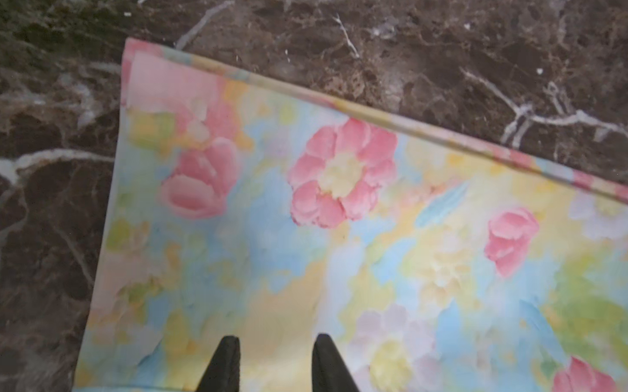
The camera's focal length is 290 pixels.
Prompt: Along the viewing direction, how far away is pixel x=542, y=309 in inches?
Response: 6.8 inches

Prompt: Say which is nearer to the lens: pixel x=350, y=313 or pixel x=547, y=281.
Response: pixel x=350, y=313

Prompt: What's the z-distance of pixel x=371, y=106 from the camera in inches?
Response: 6.4 inches

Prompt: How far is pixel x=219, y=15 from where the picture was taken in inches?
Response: 5.6 inches

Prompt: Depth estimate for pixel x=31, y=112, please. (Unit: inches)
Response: 4.4 inches

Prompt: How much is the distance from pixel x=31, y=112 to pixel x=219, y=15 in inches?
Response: 3.9 inches

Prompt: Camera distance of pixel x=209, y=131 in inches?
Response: 5.2 inches

